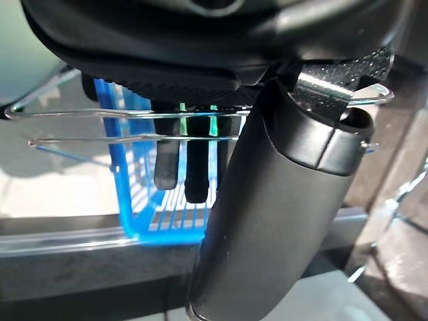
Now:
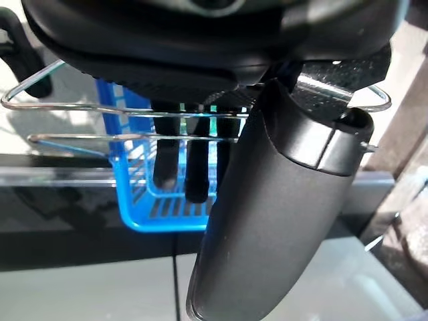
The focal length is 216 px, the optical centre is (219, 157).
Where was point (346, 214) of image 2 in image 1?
[329, 249]
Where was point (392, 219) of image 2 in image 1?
[370, 249]
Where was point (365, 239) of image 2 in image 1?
[349, 269]
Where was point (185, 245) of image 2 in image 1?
[179, 296]
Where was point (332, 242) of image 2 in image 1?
[319, 277]
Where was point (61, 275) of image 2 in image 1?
out of view
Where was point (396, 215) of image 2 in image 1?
[372, 245]
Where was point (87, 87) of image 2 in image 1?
[86, 149]
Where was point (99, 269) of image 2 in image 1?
out of view
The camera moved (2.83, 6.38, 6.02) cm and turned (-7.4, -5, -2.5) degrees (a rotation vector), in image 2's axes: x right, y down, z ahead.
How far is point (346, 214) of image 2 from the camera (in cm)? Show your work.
Same point in image 1: (329, 249)
Lens distortion: small
With the camera's turn undone = (329, 249) rotated by (7.4, 5, 2.5) degrees = (344, 226)
Parallax in y = 226 - 214 = 12 px
Pixels from centre = 226 - 157 = 69 px
Depth = (focal length × move down - pixels from centre × move ahead) / parallax = (216 × 6.38 - 69 × 6.02) / 12 = (1378.08 - 415.38) / 12 = 962.7 / 12 = 80.2 cm
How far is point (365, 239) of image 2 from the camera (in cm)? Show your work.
Same point in image 1: (349, 269)
Lens distortion: small
With the camera's turn undone = (349, 269) rotated by (7.4, 5, 2.5) degrees = (363, 247)
Parallax in y = 247 - 239 = 8 px, too small to triangulate
Estimated depth ≈ 93.0 cm
